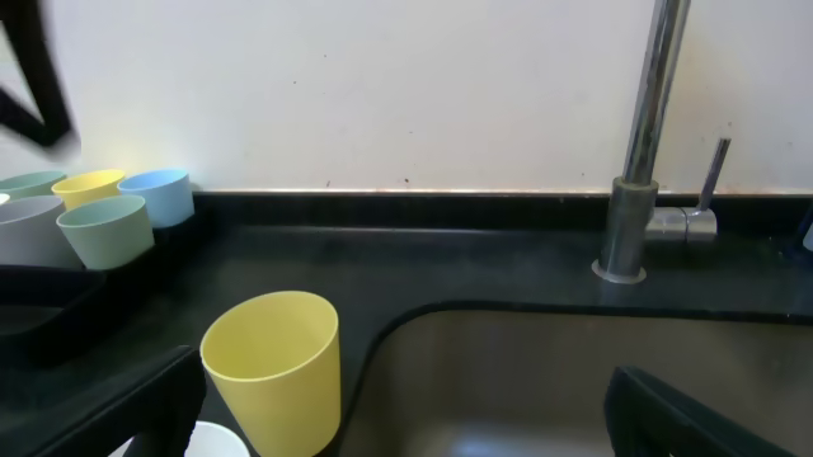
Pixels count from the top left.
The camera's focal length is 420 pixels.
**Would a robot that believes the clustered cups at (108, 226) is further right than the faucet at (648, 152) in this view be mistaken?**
yes

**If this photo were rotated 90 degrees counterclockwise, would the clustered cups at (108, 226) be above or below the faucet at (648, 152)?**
below

